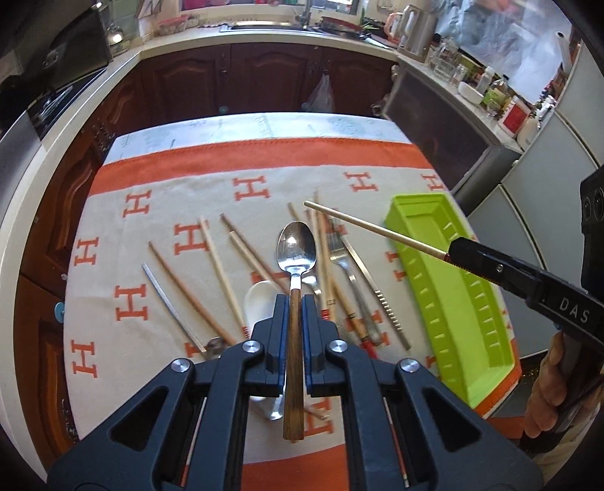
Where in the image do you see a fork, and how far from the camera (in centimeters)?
(341, 257), 28.1 centimeters

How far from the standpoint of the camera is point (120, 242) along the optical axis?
246 millimetres

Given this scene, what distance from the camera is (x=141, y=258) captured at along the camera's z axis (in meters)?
0.241

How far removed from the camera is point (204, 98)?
0.759m

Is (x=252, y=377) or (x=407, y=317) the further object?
(x=407, y=317)

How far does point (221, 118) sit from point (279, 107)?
1.941 ft

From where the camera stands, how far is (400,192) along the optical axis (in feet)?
1.181

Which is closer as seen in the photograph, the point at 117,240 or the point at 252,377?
the point at 252,377

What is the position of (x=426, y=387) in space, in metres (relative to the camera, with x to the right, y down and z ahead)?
(0.039, 0.045, 0.050)

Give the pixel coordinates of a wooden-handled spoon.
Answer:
(296,247)

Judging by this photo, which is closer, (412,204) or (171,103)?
(412,204)

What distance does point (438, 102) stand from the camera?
0.642 meters

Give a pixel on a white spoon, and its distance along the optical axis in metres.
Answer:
(261,298), 0.232 metres

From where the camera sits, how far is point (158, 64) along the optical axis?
562mm

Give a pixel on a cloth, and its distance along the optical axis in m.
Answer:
(211, 188), 0.310 m

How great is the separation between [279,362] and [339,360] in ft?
0.069

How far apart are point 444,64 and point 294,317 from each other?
43.86 inches

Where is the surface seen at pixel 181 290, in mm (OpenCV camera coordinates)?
(-127, 59, 231)

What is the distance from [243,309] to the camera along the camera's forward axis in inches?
9.12

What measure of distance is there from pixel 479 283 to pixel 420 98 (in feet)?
2.696

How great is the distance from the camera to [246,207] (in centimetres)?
30.0
